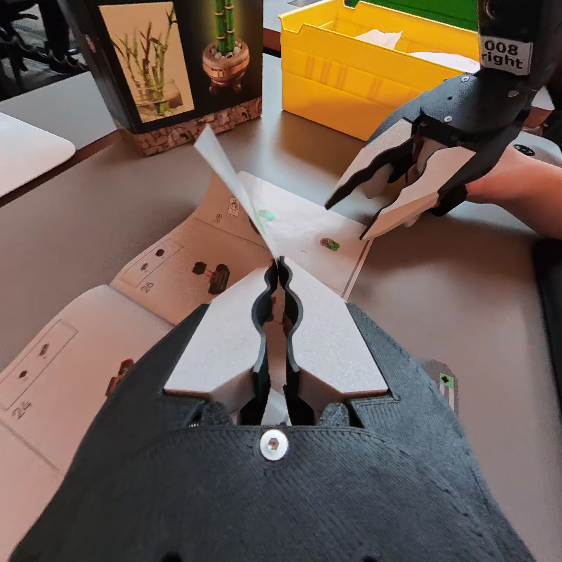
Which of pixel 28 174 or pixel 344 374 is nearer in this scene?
pixel 344 374

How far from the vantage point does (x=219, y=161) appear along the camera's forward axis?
0.116 metres

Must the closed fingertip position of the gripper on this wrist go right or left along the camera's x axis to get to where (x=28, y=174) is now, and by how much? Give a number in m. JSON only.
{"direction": "left", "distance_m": 0.257}

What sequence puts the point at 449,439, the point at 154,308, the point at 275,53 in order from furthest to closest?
1. the point at 275,53
2. the point at 154,308
3. the point at 449,439

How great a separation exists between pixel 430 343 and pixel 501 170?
0.585ft

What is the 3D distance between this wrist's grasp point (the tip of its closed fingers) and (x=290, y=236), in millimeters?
94

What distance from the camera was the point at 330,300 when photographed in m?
0.097

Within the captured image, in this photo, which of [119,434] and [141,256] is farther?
[141,256]

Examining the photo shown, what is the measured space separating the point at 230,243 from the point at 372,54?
0.279 meters

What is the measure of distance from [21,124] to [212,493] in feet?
1.458

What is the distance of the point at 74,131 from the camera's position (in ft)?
0.960

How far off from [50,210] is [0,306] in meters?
0.102

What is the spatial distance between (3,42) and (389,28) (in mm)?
2228

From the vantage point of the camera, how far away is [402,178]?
0.315m

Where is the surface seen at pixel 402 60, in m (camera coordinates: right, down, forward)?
(0.136, -0.248, 0.266)

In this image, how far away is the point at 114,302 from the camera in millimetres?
177

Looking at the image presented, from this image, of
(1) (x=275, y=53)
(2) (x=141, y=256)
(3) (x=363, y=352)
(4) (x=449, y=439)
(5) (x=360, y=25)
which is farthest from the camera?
(1) (x=275, y=53)

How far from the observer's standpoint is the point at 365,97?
0.310 meters

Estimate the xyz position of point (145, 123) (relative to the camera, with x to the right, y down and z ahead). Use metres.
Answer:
(-0.149, -0.173, 0.259)

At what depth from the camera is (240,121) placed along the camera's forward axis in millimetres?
341

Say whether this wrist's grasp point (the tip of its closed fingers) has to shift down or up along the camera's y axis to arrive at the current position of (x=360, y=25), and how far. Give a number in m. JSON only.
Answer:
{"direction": "up", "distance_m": 0.420}

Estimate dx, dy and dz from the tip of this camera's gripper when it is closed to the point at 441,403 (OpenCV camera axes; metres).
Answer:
(0.042, 0.046, -0.092)

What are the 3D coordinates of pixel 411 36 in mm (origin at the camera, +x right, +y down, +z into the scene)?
(211, -396, 382)

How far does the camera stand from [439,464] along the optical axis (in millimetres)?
50

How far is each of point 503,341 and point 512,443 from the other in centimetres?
7.9

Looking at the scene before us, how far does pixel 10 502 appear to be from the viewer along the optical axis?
122mm

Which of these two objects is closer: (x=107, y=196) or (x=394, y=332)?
(x=394, y=332)
